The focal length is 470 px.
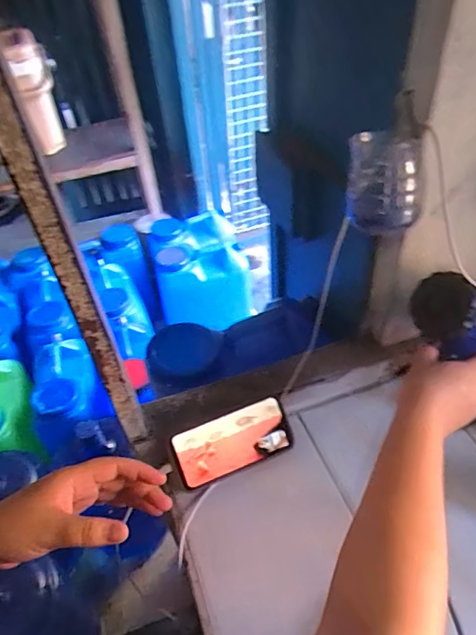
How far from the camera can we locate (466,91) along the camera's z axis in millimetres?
449

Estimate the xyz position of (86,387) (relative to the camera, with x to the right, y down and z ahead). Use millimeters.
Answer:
(-393, 182, 1225)

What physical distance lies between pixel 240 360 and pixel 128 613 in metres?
0.85

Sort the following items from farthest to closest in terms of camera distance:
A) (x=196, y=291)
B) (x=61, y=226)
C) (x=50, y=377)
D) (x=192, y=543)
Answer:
(x=196, y=291)
(x=50, y=377)
(x=192, y=543)
(x=61, y=226)

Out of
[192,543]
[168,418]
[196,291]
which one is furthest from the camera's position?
[196,291]

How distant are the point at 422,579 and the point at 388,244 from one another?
0.40 metres

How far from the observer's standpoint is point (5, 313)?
57.63 inches

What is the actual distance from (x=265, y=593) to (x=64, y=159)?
1464mm

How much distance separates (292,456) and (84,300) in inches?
13.42

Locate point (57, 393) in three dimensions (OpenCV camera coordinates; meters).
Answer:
(-0.454, 0.191, 1.189)

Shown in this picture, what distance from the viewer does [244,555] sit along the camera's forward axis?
0.55 metres

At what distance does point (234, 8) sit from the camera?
4.727 feet

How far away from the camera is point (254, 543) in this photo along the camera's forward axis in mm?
557

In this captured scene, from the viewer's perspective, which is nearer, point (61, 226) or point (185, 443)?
point (61, 226)

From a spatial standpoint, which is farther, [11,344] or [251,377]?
[11,344]

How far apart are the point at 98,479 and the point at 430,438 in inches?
11.12

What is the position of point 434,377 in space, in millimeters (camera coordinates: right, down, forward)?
(193, 59, 463)

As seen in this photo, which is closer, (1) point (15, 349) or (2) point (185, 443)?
(2) point (185, 443)

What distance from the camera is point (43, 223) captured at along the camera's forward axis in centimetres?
37.2

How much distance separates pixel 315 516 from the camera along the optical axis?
1.860ft

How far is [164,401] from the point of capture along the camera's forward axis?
643 millimetres

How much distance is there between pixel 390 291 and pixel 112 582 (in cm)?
110.8

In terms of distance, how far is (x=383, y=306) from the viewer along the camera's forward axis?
0.66 metres
